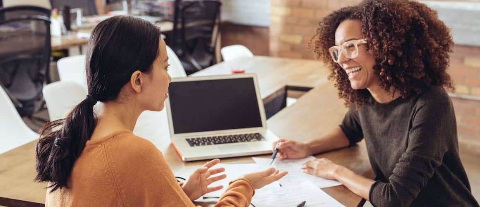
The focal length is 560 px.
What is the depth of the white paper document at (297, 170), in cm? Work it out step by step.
Edges: (252, 158), (341, 184)
Actual size ≈ 28.7 cm
Apparent size = sqrt((341 - 252)^2 + (184 - 158)^2) = 93 px
Distance = focal length * actual size / apparent size = 560 * 28.7 / 93 = 172.8 cm
